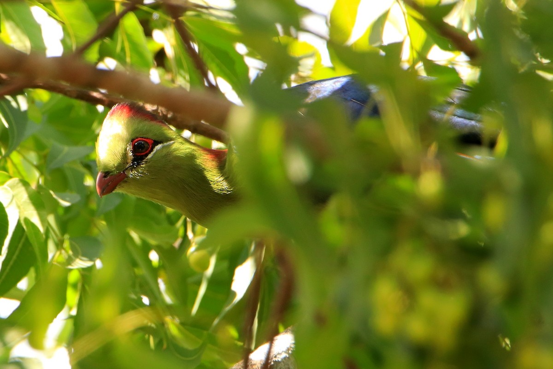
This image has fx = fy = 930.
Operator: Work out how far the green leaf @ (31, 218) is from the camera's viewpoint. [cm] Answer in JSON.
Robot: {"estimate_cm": 59.2}
